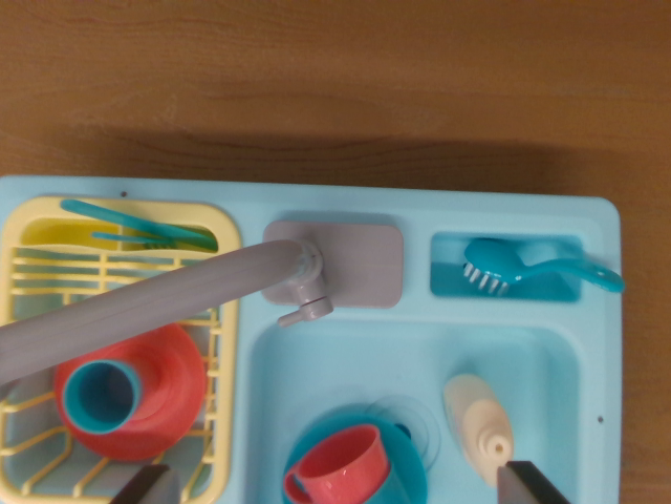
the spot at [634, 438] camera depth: 49cm
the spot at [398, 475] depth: 42cm
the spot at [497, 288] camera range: 41cm
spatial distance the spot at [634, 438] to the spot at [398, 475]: 20cm
